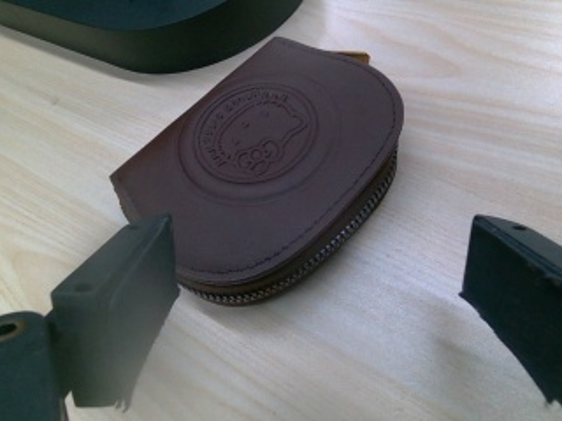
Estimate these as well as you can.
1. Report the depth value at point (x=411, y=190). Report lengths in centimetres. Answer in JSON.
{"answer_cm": 15.0}
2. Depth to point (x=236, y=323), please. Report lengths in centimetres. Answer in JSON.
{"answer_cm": 14.1}
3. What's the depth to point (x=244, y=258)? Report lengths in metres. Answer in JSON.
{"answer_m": 0.122}
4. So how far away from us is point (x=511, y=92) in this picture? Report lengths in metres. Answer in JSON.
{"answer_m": 0.161}
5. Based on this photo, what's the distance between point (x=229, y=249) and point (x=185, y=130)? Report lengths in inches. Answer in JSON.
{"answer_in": 2.4}
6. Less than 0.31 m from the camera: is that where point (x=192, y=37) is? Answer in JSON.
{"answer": true}
